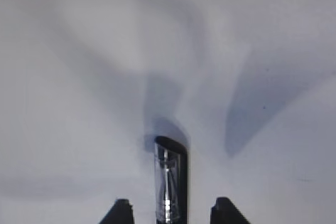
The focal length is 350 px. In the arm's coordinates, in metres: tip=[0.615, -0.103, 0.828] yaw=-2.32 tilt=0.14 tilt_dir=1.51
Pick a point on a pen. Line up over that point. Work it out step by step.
Pen: pixel (171, 190)
Spot straight below the gripper: (174, 175)
Gap right in the picture ~ -0.001 m
Gap up in the picture ~ -0.008 m
Picture right, in the arm's axes = (cos(yaw), sin(yaw)) = (cos(-2.32), sin(-2.32)) = (-0.681, -0.732)
Picture up, in the arm's axes = (-sin(yaw), cos(yaw)) = (0.732, -0.681)
Move = gap right * picture right + gap up * picture up = -0.001 * (-0.681, -0.732) + (-0.008) * (0.732, -0.681) = (-0.005, 0.006) m
Target = tip + move = (0.615, -0.103) + (-0.005, 0.006) = (0.610, -0.097) m
Distance to move = sqrt((-0.005)**2 + 0.006**2) = 0.008 m
Lined up to begin with (within 0.02 m)? 0.008 < 0.02, so yes
